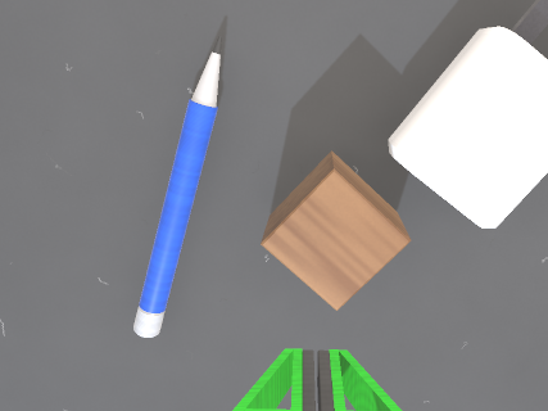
Which is further off, the pen at (x=179, y=198) or the charger at (x=499, y=118)? Answer: The farther one is the pen.
Which is further off, the cube at (x=334, y=231) or the spot at (x=402, y=215)? Answer: The farther one is the spot at (x=402, y=215).
Which is further off, the spot at (x=506, y=190) or the spot at (x=185, y=258)? Answer: The farther one is the spot at (x=185, y=258).
For this image, determine the depth of the spot at (x=136, y=292). Answer: The depth is 0.201 meters.
Guess how far the spot at (x=544, y=337) is from the lens. Answer: That's 0.193 meters.
